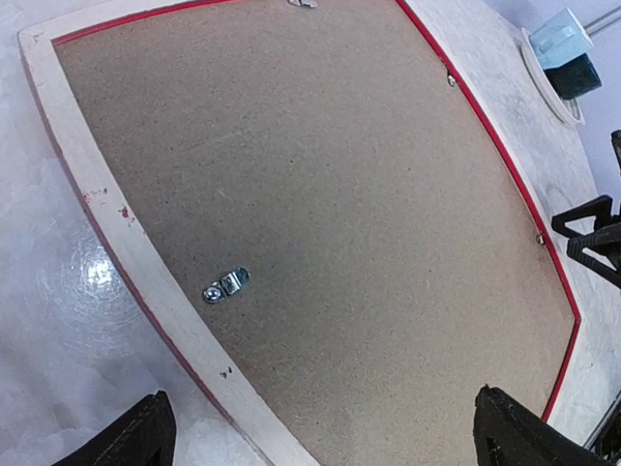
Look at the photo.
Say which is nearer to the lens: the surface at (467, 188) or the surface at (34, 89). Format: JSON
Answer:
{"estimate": "surface at (34, 89)"}
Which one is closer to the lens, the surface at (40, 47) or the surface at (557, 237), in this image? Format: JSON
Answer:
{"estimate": "surface at (40, 47)"}
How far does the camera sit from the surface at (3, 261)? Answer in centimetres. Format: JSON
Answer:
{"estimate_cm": 11.6}
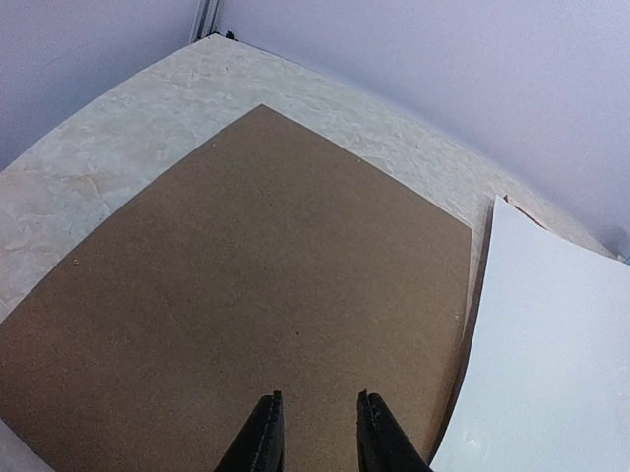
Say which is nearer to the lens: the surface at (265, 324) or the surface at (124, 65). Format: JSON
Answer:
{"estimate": "surface at (265, 324)"}
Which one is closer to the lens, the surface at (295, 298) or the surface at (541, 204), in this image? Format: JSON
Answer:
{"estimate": "surface at (295, 298)"}
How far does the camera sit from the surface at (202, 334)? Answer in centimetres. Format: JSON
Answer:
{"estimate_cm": 21.0}
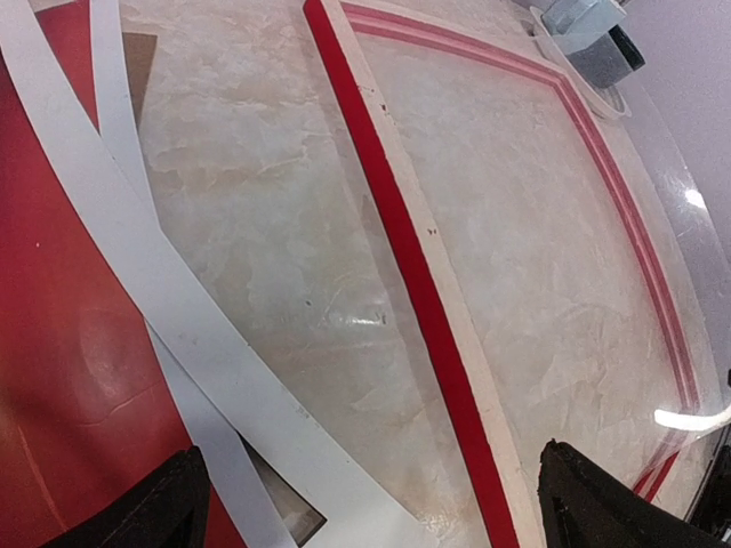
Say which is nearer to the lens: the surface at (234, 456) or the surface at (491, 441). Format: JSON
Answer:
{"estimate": "surface at (234, 456)"}
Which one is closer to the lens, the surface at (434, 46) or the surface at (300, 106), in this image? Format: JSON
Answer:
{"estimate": "surface at (300, 106)"}
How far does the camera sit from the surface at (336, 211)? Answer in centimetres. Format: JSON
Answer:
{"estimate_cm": 19.3}
